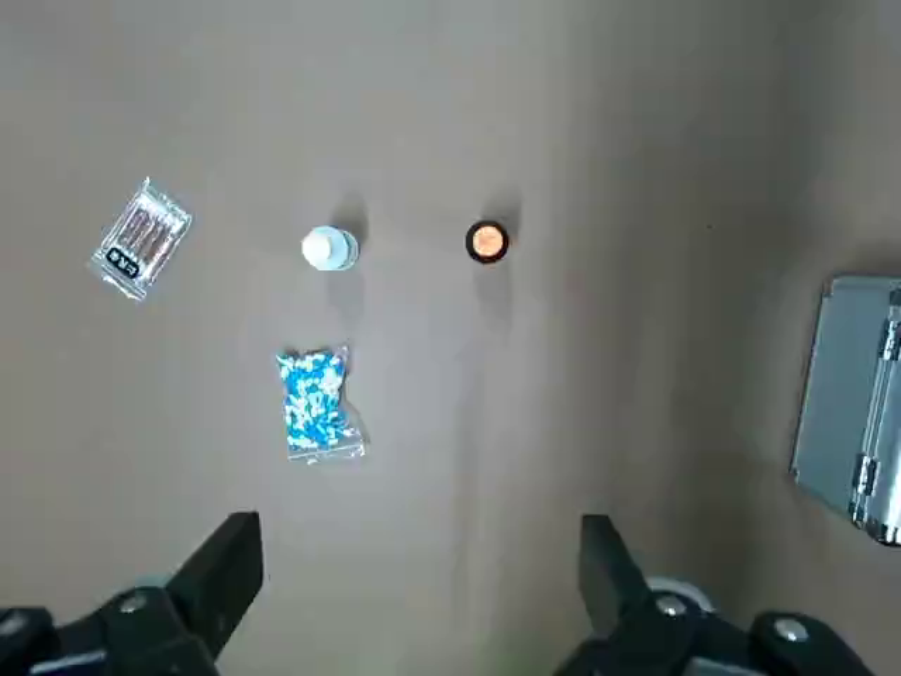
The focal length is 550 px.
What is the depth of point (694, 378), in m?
0.640
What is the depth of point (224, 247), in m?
0.638
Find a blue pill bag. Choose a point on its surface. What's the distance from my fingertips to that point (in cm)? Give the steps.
Where the fingertips would meet: at (424, 523), depth ≈ 15.6 cm
Blue pill bag: at (320, 421), depth ≈ 65.8 cm
Forward = object depth - fingertip depth = 65.8 - 15.6 = 50.2 cm
Right of the fingertips ≈ -15.2 cm
Down from the fingertips ≈ 4.1 cm
Straight-line distance = √(forward² + right² + down²) = √(50.2² + (-15.2)² + 4.1²) = 52.6 cm
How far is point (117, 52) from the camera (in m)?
0.609
